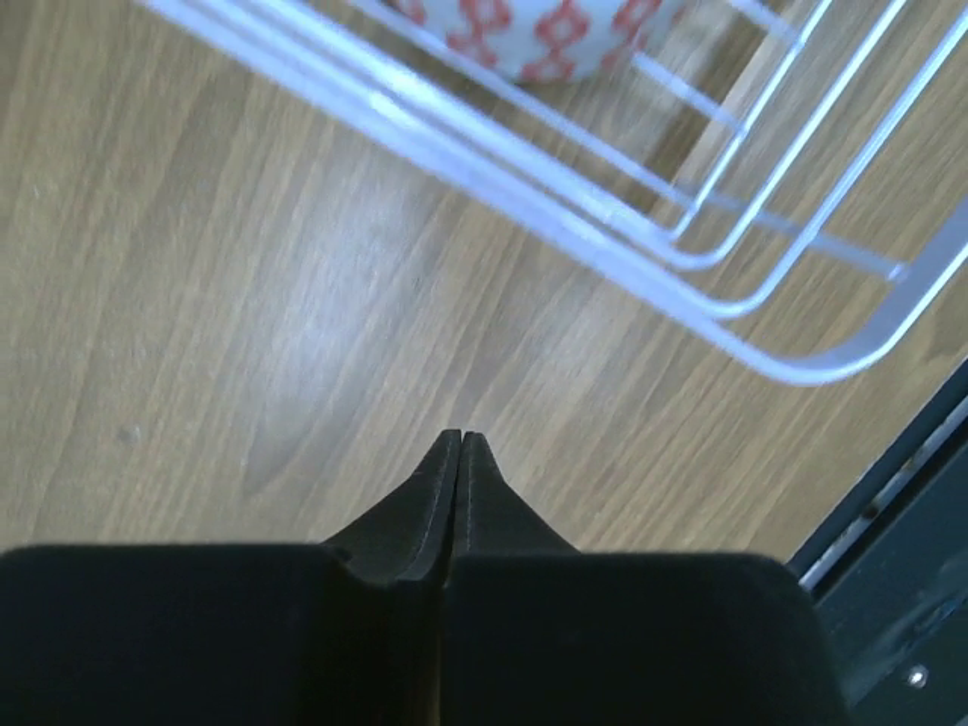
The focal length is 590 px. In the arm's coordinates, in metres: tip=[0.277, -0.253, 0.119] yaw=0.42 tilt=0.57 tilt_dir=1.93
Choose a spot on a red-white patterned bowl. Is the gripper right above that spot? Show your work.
Red-white patterned bowl: at (525, 38)
Going straight down, the gripper lands at: (462, 342)
Gap right in the picture ≈ 0.018 m
Gap up in the picture ≈ 0.100 m
Picture right, in the arm's axes = (cos(yaw), sin(yaw)) = (cos(0.42), sin(0.42)) = (0.913, 0.408)
Picture up, in the arm's axes = (-sin(yaw), cos(yaw)) = (-0.408, 0.913)
Move = gap right · picture right + gap up · picture up = 0.018 · (0.913, 0.408) + 0.100 · (-0.408, 0.913) = (-0.024, 0.099) m
Goal = tip + move = (0.277, -0.253) + (-0.024, 0.099) = (0.253, -0.154) m
Distance to move = √((-0.024)² + 0.099²) = 0.102 m
Lined up (within 0.02 m)? 0.102 ≥ 0.02, so no
